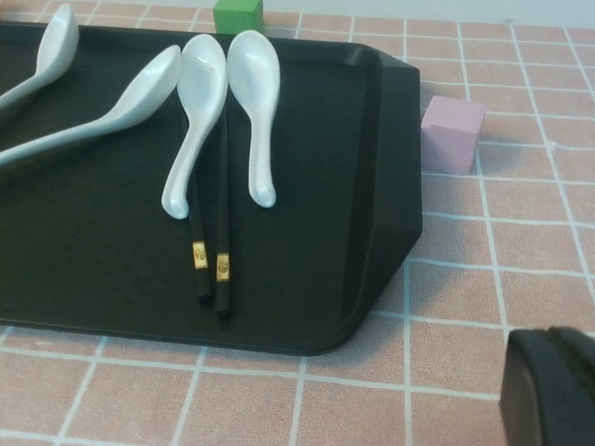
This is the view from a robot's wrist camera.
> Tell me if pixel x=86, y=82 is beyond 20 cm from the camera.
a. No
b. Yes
b
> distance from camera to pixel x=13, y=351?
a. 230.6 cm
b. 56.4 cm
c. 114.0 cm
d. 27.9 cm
d
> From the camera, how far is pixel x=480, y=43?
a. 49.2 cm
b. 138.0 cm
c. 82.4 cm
a
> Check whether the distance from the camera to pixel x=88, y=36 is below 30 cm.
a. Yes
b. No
b
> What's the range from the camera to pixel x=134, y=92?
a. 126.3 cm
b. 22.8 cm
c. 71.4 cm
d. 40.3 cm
d
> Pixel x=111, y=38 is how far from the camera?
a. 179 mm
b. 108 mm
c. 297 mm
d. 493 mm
d
